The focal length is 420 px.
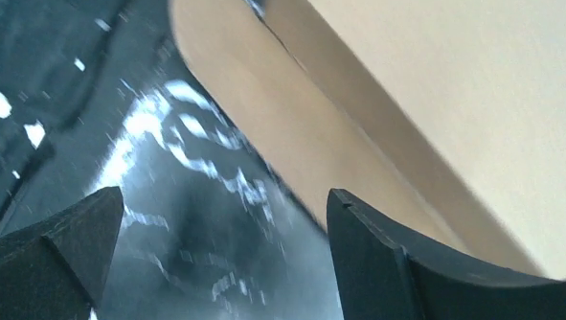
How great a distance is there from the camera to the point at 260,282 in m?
0.241

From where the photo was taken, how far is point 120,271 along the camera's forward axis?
227 millimetres

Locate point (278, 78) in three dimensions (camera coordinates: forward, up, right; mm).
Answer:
(235, 46, -3)

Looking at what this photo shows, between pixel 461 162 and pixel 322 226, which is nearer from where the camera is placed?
pixel 461 162

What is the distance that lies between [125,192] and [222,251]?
2.55 inches

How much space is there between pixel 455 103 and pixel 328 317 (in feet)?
0.453

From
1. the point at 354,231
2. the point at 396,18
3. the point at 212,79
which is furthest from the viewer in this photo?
the point at 212,79

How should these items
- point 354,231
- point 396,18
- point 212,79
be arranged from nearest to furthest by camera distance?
point 354,231 < point 396,18 < point 212,79

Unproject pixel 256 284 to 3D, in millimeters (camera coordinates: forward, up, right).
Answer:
(240, -71, -16)

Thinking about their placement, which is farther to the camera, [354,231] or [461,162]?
[461,162]

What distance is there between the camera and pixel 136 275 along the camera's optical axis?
0.750 ft

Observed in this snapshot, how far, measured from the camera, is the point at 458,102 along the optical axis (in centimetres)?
19.6

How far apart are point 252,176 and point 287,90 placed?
0.176 ft

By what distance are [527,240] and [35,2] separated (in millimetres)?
285

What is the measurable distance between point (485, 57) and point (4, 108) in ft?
0.829

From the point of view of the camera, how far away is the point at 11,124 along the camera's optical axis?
0.221 meters

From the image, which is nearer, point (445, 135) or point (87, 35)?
point (445, 135)

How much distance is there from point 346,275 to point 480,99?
119 mm

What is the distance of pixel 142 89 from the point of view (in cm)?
23.6

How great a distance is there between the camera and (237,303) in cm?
23.8

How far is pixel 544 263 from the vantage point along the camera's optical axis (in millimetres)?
200

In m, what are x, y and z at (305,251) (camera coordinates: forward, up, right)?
(0.246, -0.053, 0.013)

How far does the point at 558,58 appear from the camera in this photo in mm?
205
